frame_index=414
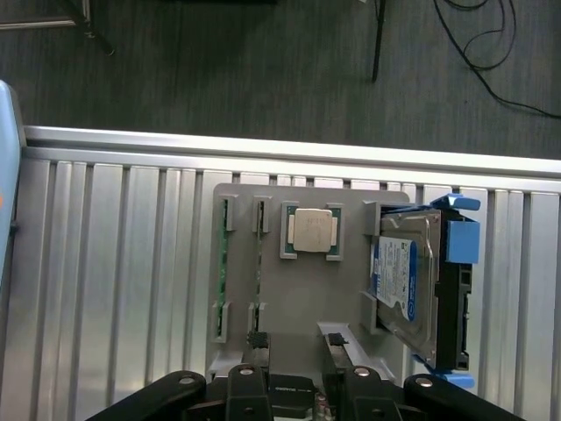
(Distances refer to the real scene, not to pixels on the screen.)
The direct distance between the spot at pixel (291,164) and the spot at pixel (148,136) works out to 15.7 centimetres.
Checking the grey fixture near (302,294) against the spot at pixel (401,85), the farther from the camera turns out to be the spot at pixel (401,85).
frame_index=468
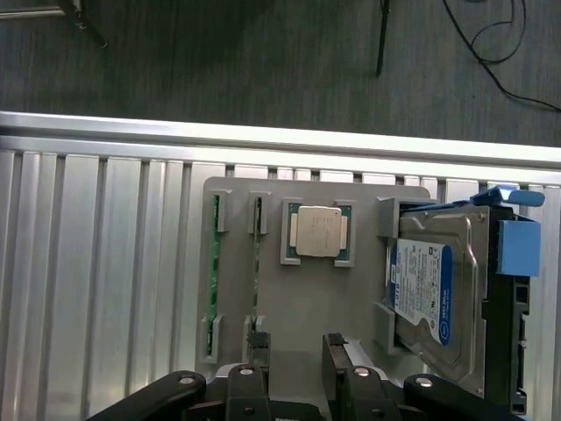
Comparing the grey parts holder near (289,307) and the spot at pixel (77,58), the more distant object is the spot at pixel (77,58).
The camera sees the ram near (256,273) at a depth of 30.9 centimetres.
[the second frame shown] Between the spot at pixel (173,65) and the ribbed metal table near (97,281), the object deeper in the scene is the spot at pixel (173,65).
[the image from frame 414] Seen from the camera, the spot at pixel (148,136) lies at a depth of 37.2 centimetres.
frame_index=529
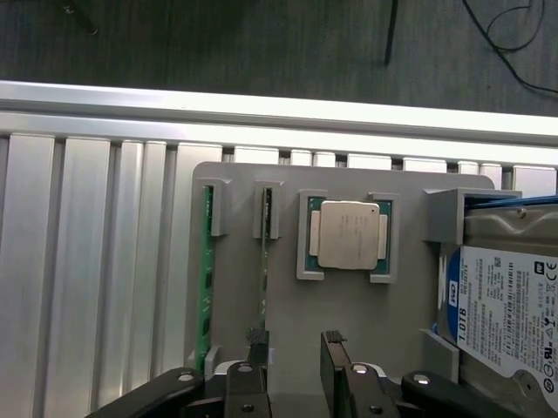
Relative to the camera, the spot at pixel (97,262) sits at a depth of 23.5 centimetres.
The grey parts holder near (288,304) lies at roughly 23.0 centimetres from the camera.
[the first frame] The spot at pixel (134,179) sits 36.9 centimetres from the camera.
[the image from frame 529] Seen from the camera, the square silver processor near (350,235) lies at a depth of 22.0 centimetres.
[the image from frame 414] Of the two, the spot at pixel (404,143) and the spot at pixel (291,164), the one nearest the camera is the spot at pixel (291,164).
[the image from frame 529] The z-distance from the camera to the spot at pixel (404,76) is 110.0 centimetres.
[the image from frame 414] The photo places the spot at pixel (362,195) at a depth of 36.7 centimetres.
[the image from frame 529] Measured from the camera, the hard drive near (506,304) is 16.1 centimetres away.
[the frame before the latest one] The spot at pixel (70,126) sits 32.0 centimetres from the camera.
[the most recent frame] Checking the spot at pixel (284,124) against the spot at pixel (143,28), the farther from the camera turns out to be the spot at pixel (143,28).
